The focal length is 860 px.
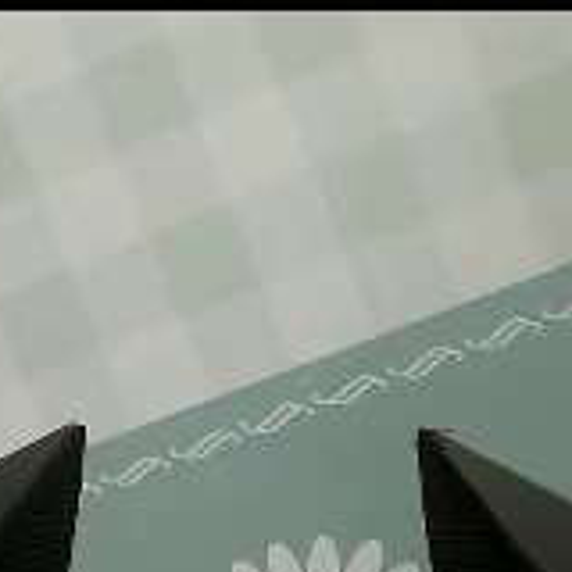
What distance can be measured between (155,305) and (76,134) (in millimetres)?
84

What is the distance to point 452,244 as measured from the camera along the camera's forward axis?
1.228ft

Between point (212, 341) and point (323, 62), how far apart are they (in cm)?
13.1

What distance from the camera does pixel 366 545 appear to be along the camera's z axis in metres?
0.384

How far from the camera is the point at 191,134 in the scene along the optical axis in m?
0.379

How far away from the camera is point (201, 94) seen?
37.7cm

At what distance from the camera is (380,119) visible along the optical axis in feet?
1.223

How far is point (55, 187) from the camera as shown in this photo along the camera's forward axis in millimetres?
384

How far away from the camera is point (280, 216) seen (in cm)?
37.8

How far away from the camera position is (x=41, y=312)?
38.9 centimetres

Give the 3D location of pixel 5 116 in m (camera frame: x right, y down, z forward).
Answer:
(-0.125, -0.076, 0.383)

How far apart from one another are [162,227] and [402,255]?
0.106 metres

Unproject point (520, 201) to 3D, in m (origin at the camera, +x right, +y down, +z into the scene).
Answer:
(0.100, -0.036, 0.371)

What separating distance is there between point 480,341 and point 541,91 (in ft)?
0.356

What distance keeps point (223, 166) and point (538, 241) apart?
0.457 ft

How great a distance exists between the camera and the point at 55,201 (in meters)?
0.385

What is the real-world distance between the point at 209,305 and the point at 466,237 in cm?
11.6

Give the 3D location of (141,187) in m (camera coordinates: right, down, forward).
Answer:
(-0.064, -0.044, 0.382)
